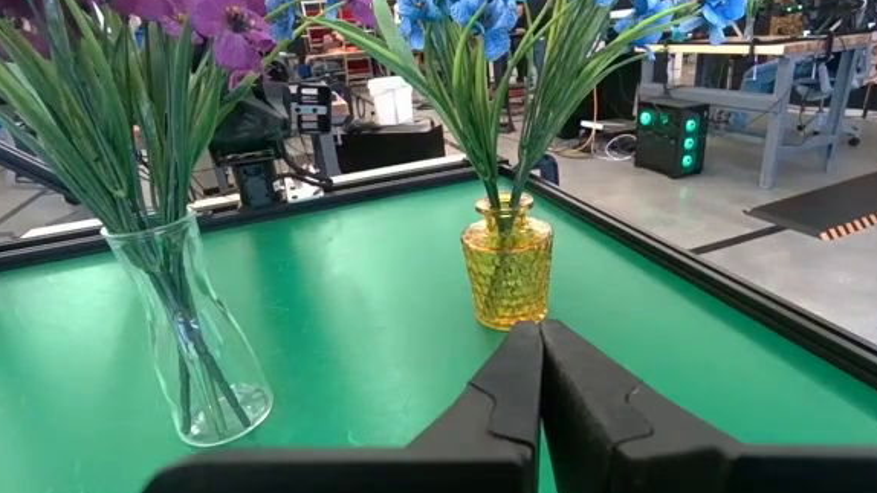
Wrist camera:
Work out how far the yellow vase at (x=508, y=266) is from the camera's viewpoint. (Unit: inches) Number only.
14.8
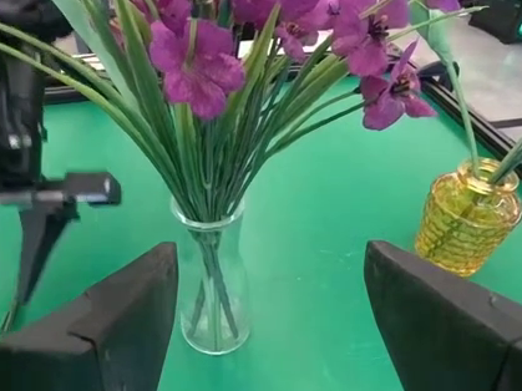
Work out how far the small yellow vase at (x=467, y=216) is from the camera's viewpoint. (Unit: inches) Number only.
12.9
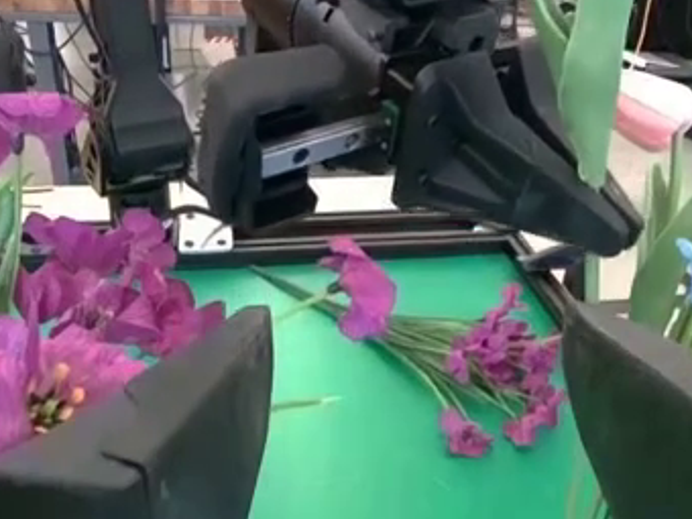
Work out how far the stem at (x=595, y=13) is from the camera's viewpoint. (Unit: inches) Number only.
7.2
